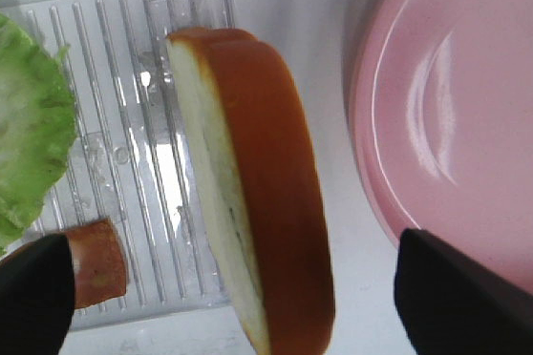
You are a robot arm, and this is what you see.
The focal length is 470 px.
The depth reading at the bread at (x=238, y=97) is 10.7 cm.
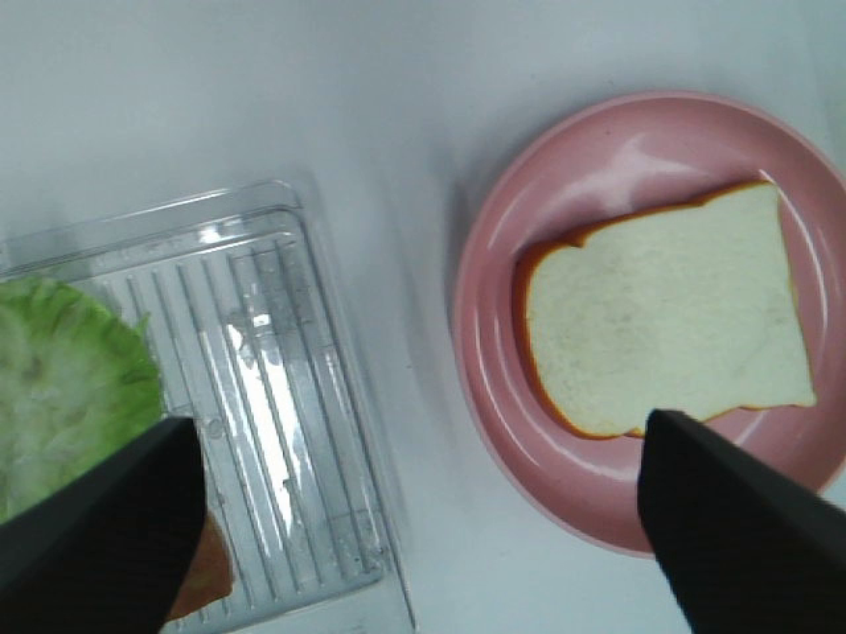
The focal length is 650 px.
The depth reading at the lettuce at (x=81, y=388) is 27.2 cm.
